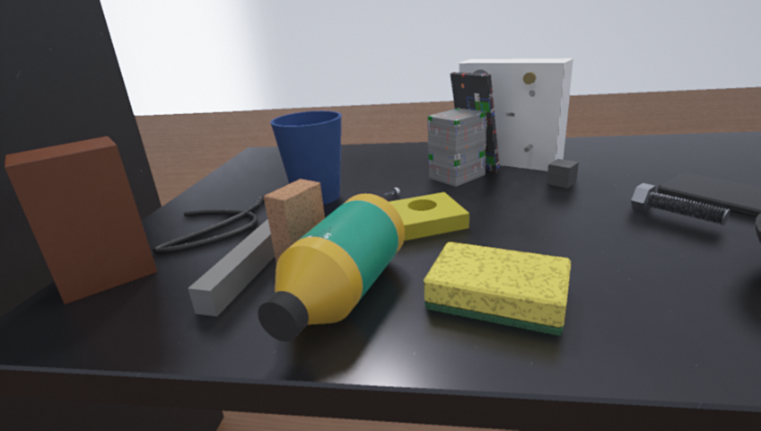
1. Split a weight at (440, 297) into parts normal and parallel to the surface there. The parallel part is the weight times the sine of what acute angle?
About 90 degrees.
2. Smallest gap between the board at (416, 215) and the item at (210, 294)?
About 0.082 m.
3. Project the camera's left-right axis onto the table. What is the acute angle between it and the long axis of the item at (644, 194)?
About 51 degrees.
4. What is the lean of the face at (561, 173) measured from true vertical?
About 0 degrees.
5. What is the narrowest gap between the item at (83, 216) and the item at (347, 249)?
About 0.152 m.
